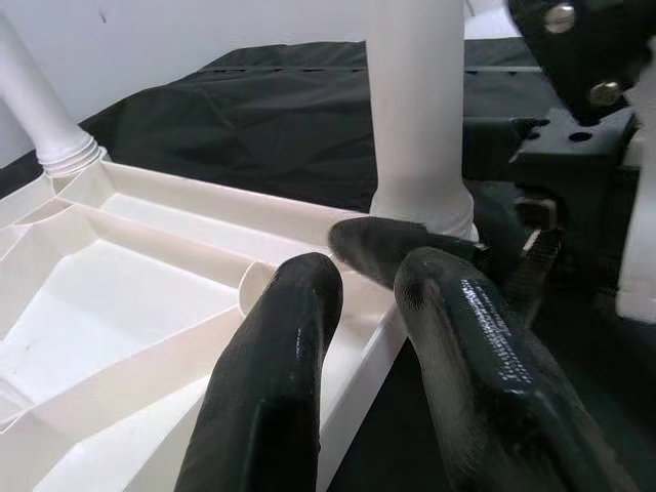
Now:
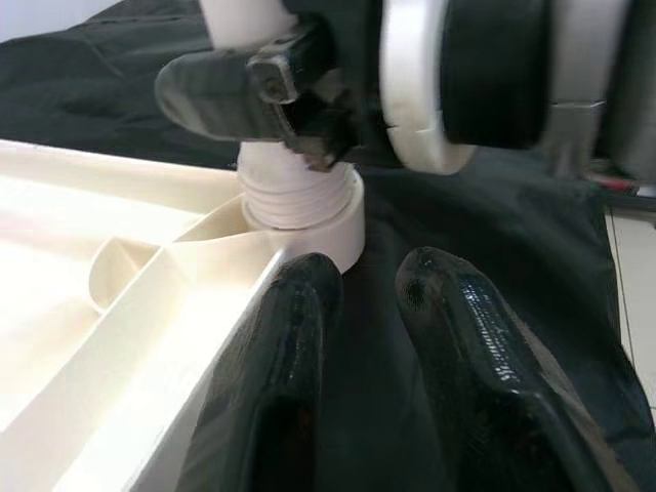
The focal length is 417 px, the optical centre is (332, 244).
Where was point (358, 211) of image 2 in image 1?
hidden
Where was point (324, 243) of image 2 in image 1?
hidden
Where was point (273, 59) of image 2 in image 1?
moved
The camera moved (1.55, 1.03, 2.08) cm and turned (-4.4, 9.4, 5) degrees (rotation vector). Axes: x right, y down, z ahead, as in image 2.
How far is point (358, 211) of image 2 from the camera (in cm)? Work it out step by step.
In image 1: hidden, so can't triangulate
Estimated depth ≈ 19.4 cm
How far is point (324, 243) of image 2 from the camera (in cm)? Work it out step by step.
In image 1: hidden, so can't triangulate
Estimated depth ≈ 18.7 cm
